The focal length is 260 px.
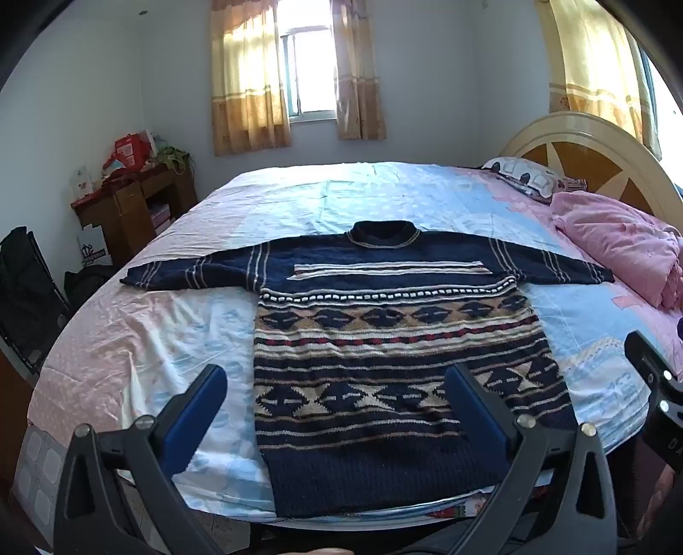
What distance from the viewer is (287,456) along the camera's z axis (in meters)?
0.21

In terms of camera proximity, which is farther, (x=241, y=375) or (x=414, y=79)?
(x=414, y=79)

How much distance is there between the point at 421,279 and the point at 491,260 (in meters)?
0.18

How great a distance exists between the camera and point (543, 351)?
0.27 metres

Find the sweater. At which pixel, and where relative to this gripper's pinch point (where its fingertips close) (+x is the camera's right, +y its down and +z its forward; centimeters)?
(384, 342), offset (6.4, 3.0, 19.0)

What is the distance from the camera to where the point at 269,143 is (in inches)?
76.00

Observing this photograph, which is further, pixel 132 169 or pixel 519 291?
pixel 132 169

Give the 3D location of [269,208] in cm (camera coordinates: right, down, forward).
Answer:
(-20.5, -26.2, 79.1)

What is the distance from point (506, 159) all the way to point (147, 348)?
163.6cm

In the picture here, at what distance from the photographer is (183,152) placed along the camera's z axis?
1.91 m

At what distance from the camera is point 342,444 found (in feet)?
0.74

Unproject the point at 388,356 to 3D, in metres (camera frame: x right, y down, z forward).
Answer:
(0.066, 0.080, 0.306)

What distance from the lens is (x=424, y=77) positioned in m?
1.56

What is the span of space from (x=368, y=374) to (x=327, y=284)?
179mm

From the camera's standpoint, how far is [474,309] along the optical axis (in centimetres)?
34.9

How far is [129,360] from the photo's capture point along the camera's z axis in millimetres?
302

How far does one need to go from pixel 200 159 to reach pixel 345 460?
2608mm

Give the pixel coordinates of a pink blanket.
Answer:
(619, 248)

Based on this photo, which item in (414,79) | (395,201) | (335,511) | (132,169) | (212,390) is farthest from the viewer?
(414,79)

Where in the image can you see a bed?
[179, 239]
